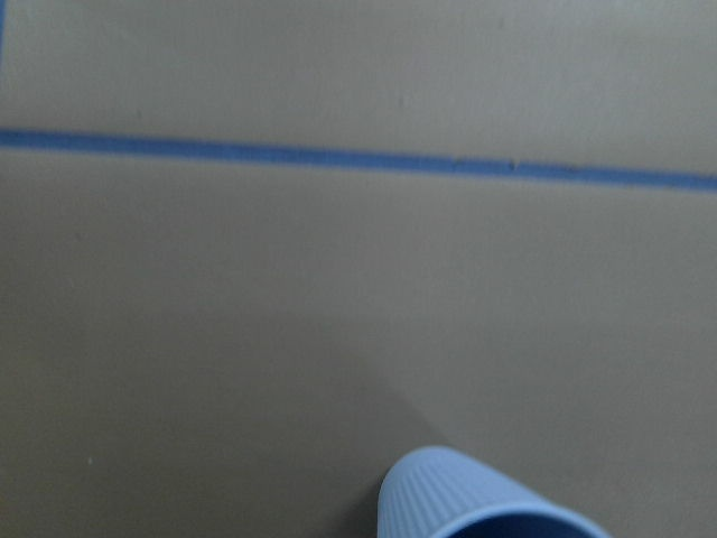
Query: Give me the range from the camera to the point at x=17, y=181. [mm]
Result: approximately 255 millimetres
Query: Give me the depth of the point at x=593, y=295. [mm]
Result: approximately 279 millimetres
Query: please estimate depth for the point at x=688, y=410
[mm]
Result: approximately 280 millimetres
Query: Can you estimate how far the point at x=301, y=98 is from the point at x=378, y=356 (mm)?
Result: approximately 139 millimetres
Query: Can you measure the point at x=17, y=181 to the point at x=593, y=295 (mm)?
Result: approximately 299 millimetres
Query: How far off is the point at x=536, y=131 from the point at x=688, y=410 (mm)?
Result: approximately 172 millimetres
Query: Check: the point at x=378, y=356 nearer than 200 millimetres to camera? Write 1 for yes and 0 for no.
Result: 0
